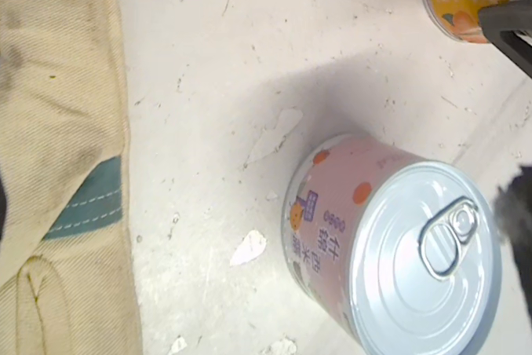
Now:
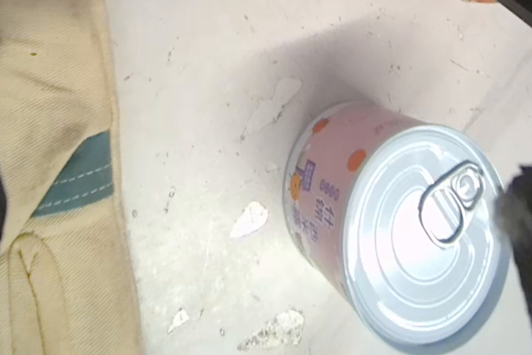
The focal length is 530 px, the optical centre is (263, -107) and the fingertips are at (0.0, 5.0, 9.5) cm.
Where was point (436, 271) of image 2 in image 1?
[432, 303]
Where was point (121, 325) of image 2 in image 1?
[124, 351]
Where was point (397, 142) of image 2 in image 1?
[401, 177]
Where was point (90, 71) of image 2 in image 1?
[106, 96]
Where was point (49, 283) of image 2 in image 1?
[55, 308]
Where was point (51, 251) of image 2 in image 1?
[59, 275]
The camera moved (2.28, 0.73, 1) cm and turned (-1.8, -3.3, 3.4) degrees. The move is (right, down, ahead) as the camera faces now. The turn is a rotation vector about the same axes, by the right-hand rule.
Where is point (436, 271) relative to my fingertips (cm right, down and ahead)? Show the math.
Same point in image 1: (432, 303)
Lens distortion: small
With the camera's turn undone = (432, 303) rotated by (1.8, 3.3, -3.4) degrees = (486, 274)
Shift in x = 486 - 436 = 50 px
Pixels from centre = 486 - 263 = 223 px
Depth = (focal length · move right - pixels from centre · move ahead) / shift = (530 · 2.28 - 223 · 1) / 50 = (1208.4 - 223) / 50 = 985.4 / 50 = 19.7 cm
Right of the camera ≈ 6.5 cm
Down from the camera ≈ 13.2 cm
Offset = (right, down, depth) - fingertips = (6.5, 13.2, 19.7) - (0.0, 5.0, 9.5) = (6.5, 8.2, 10.2) cm
If I closed now, would that point be between the fingertips? no
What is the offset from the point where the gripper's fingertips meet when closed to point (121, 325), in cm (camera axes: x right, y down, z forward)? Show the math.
Same point in image 1: (124, 351)
Lens distortion: small
With the camera's turn undone = (124, 351) rotated by (1.8, 3.3, -3.4) degrees = (185, 324)
Shift in x = 185 - 121 = 64 px
Pixels from centre = 185 - 263 = -78 px
Depth = (focal length · move right - pixels from centre · move ahead) / shift = (530 · 2.28 - (-78) · 1) / 64 = (1208.4 - (-78)) / 64 = 1286.4 / 64 = 20.1 cm
Right of the camera ≈ -5.4 cm
Down from the camera ≈ 15.3 cm
Offset = (right, down, depth) - fingertips = (-5.4, 15.3, 20.1) - (0.0, 5.0, 9.5) = (-5.4, 10.3, 10.6) cm
If I closed now, would that point be between the fingertips? no
